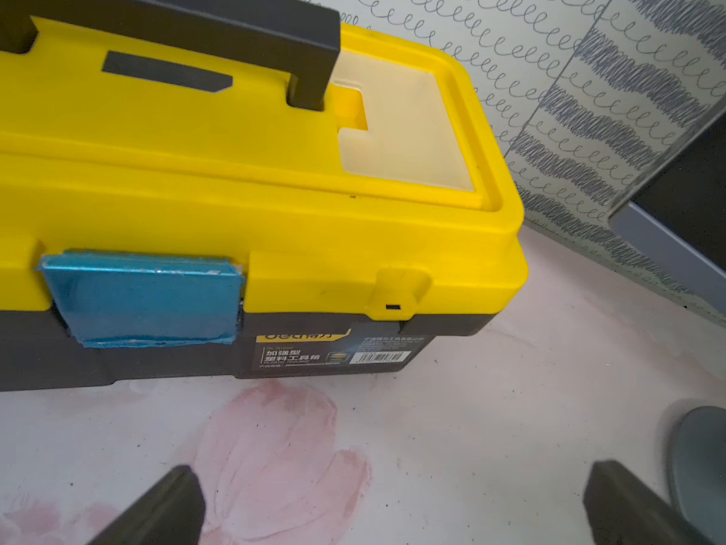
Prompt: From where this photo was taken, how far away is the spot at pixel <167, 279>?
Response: 158 mm

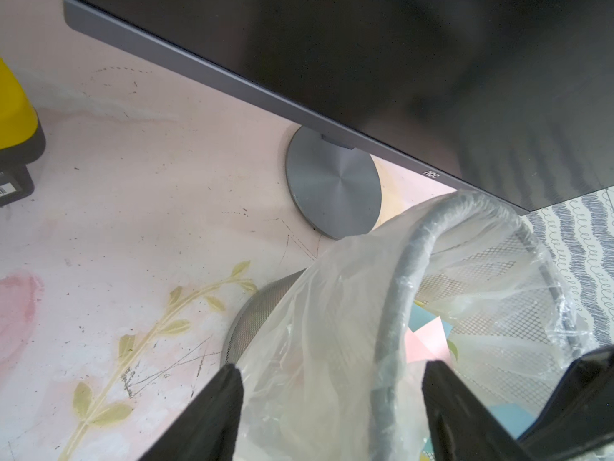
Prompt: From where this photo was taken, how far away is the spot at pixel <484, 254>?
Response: 215 mm

